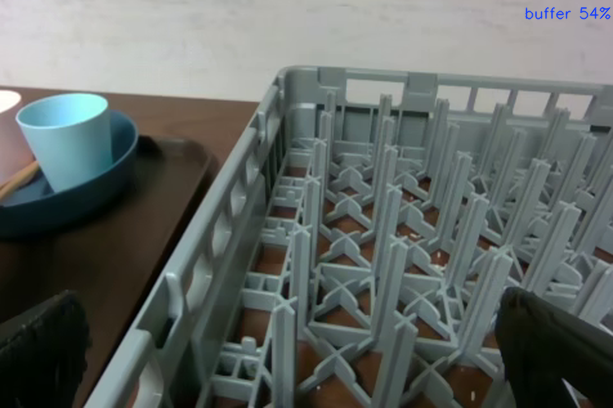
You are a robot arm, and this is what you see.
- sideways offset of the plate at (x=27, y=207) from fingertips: Left 20.3 cm
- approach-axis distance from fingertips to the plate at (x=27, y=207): 21.4 cm
